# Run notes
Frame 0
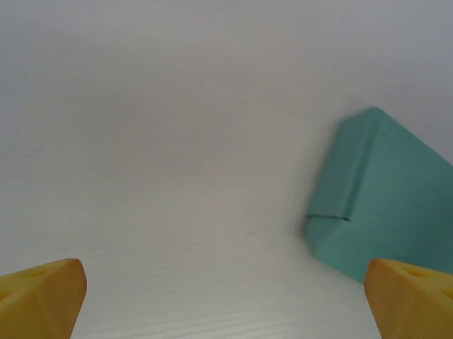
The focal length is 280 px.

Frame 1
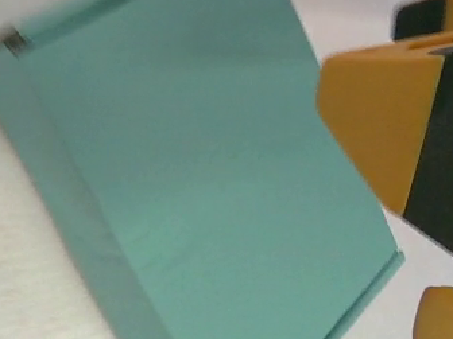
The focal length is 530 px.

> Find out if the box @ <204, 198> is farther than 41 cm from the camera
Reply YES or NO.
NO.
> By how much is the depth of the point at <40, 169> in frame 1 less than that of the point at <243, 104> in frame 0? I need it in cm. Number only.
6.7
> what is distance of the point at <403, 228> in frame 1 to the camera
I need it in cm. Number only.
30.5
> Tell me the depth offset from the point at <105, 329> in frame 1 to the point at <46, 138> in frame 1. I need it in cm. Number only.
-4.9
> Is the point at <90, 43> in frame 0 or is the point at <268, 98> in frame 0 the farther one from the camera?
point at <268, 98> in frame 0
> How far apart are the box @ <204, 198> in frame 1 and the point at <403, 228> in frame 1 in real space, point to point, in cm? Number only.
17.3
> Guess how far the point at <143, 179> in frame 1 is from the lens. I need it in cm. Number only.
15.3
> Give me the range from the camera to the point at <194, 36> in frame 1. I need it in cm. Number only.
16.2
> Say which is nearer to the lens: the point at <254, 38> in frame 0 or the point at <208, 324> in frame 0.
point at <208, 324> in frame 0
